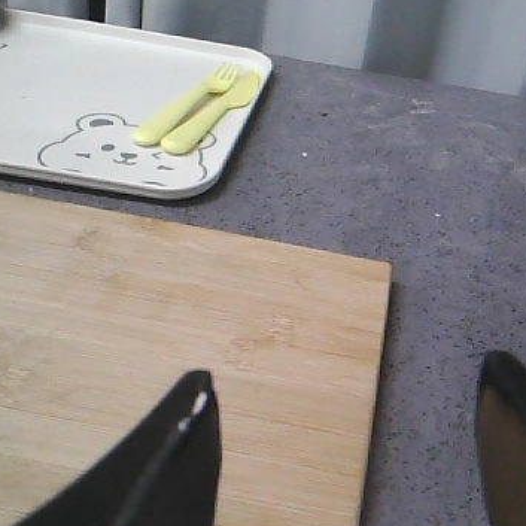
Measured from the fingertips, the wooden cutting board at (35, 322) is 0.283 meters away.
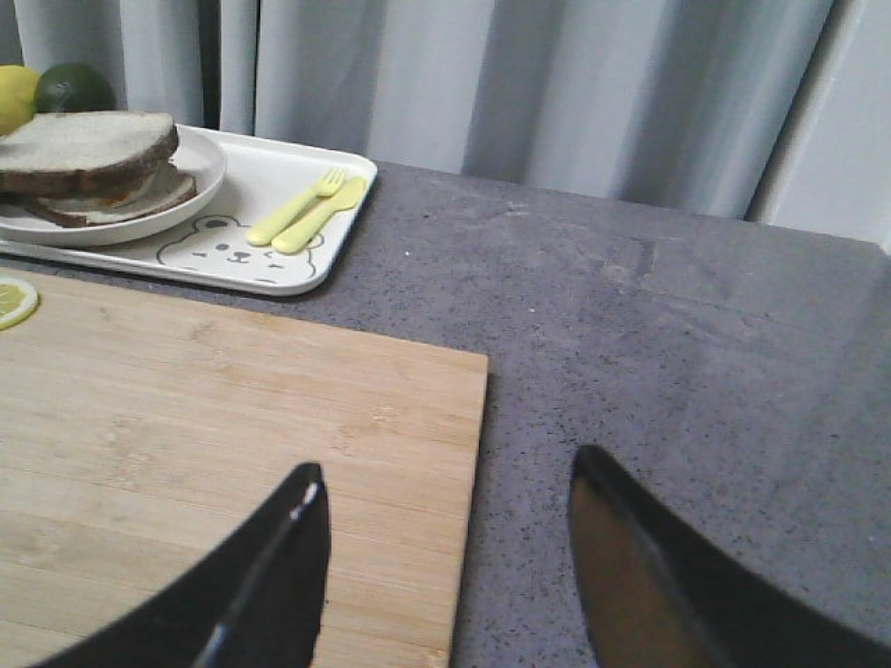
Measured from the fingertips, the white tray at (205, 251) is 0.445 meters away.
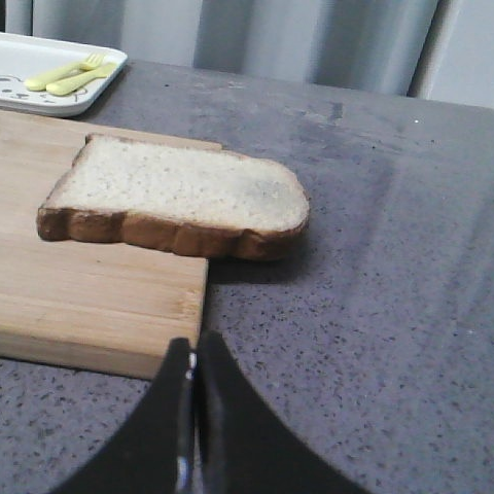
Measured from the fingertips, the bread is 0.160 meters away.
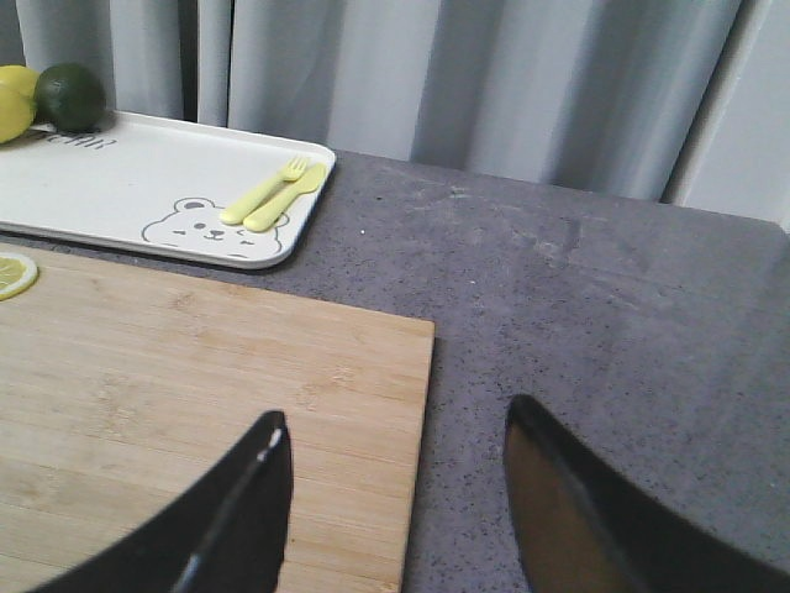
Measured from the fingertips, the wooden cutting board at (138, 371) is 0.283 meters away.
